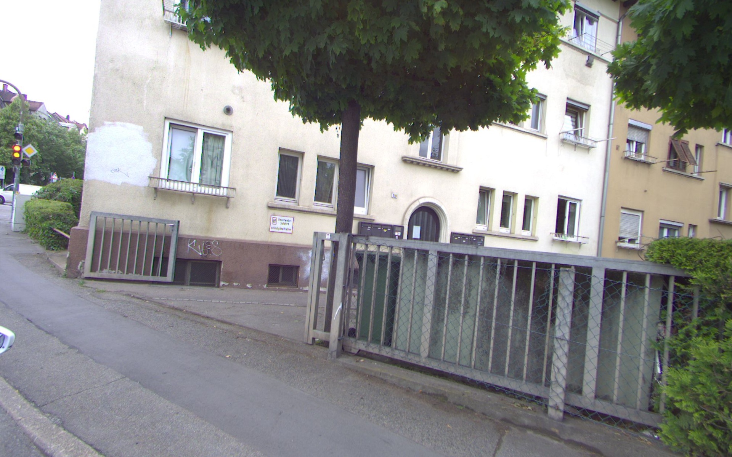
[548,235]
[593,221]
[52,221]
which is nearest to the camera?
[52,221]

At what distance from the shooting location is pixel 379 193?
8.97m

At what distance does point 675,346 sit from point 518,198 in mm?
8759

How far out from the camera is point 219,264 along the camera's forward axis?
7.55m

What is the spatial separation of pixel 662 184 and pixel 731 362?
1424 centimetres

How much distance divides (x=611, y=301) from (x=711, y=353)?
642 mm

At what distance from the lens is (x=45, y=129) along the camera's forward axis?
181 ft

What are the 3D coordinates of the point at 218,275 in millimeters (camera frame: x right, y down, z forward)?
(-3004, 725, 7589)

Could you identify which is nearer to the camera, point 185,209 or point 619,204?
point 185,209

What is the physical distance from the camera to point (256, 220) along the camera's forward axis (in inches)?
306

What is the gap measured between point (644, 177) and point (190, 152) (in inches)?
566

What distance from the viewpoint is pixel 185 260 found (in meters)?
7.33

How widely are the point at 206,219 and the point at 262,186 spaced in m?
1.29

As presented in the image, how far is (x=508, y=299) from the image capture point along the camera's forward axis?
10.6ft

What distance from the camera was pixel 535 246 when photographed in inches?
440

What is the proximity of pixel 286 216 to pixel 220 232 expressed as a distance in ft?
4.41

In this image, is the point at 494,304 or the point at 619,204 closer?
the point at 494,304

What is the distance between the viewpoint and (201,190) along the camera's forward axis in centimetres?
728

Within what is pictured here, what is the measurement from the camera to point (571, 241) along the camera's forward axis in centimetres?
1160

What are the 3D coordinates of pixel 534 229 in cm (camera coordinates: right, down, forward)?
(499, -26, 1127)

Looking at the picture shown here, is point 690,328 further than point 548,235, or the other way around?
point 548,235

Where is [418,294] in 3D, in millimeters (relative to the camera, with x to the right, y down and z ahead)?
(493, 521, 3645)

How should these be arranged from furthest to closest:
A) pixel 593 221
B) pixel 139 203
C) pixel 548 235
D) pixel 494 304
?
pixel 593 221
pixel 548 235
pixel 139 203
pixel 494 304
